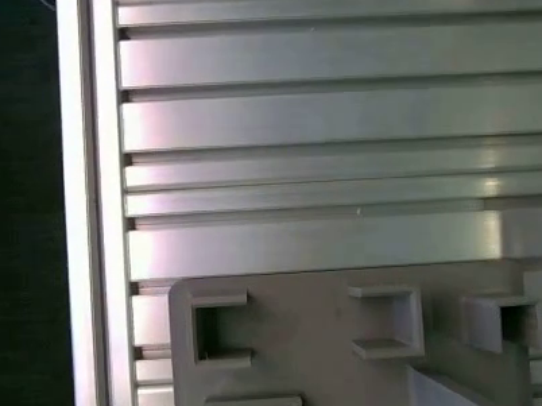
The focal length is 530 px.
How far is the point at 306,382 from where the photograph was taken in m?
0.315

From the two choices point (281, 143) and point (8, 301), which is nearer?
point (281, 143)

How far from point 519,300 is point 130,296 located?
22.7 cm

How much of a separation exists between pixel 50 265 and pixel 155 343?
931 millimetres

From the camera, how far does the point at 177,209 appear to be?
1.087 ft

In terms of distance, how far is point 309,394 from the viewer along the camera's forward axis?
0.314m

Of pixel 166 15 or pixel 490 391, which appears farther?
pixel 166 15

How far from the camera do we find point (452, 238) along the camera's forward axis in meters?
0.336

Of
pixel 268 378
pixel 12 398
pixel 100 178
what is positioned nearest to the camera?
pixel 268 378

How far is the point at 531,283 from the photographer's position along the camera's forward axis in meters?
0.336

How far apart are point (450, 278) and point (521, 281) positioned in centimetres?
4.5

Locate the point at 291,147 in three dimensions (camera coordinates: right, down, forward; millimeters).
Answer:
(13, -34, 340)

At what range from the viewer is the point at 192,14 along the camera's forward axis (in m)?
0.347

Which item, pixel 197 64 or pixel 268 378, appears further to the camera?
pixel 197 64

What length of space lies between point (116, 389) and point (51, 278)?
921 millimetres

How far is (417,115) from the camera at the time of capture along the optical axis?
0.345m

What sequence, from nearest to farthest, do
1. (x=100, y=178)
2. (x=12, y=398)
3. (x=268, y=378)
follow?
(x=268, y=378) → (x=100, y=178) → (x=12, y=398)

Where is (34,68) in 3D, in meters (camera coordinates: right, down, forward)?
(-0.531, -0.302, 1.206)

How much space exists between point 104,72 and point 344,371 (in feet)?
0.780

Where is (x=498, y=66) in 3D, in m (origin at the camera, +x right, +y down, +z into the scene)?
(0.145, -0.087, 0.352)

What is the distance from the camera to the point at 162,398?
0.316m

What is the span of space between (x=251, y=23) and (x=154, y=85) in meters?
0.073

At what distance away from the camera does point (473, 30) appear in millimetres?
354
